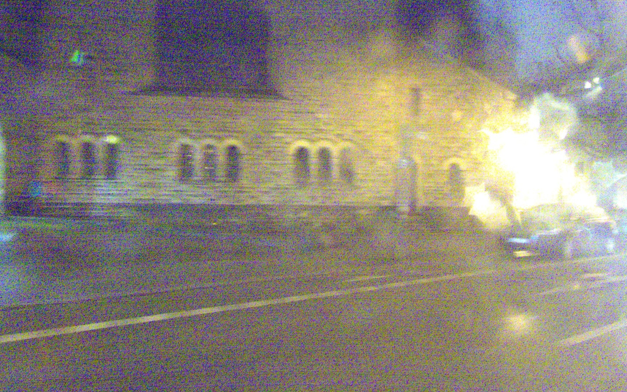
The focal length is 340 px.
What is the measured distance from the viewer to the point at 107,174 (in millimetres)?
15396

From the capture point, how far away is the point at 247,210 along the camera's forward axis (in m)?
13.9

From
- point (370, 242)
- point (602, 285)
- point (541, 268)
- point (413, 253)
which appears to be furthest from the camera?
point (370, 242)

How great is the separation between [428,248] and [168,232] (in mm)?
8942

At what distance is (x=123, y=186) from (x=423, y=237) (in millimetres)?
13027

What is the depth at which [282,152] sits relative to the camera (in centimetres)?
1587

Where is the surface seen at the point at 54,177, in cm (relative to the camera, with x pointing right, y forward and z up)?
(-1144, 1523, 81)

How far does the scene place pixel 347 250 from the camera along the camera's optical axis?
9927 millimetres

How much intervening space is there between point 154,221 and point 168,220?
1.97 feet

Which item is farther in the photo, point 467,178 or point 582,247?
point 467,178

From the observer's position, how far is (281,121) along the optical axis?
15910mm

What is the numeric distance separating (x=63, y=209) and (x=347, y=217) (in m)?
12.4

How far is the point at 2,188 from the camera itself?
13515 millimetres

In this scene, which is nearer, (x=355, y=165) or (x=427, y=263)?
(x=427, y=263)

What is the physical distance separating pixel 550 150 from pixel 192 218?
168ft

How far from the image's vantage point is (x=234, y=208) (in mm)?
15527

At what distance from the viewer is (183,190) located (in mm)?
15552

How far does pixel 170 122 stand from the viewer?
15.6m

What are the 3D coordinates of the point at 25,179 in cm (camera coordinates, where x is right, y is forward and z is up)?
(-1222, 1467, 66)

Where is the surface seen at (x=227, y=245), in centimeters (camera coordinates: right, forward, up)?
(-258, 1028, -143)

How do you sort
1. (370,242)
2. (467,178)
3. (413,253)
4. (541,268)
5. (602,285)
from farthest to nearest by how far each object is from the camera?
(467,178) → (370,242) → (413,253) → (541,268) → (602,285)

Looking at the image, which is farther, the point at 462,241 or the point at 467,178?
the point at 467,178

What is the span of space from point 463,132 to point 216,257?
14319 mm
